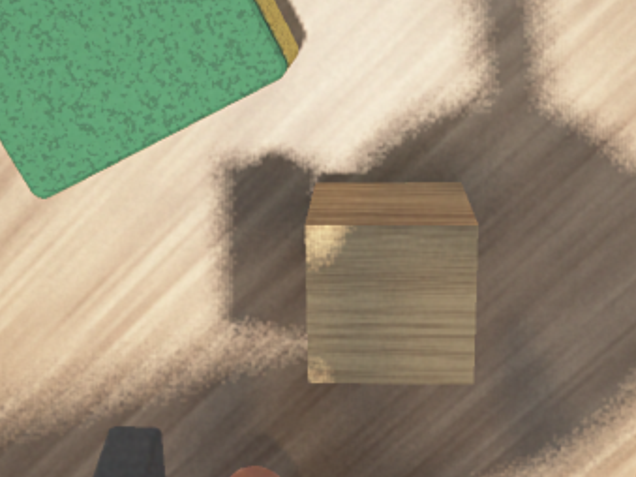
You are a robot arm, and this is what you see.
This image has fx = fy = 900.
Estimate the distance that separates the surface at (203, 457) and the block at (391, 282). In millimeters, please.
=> 95mm
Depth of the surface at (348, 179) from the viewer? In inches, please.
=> 9.3in
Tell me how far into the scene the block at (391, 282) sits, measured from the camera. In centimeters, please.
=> 20.4cm
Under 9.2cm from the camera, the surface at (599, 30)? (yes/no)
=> no
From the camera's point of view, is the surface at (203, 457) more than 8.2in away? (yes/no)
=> yes
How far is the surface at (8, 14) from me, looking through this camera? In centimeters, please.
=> 19.2cm
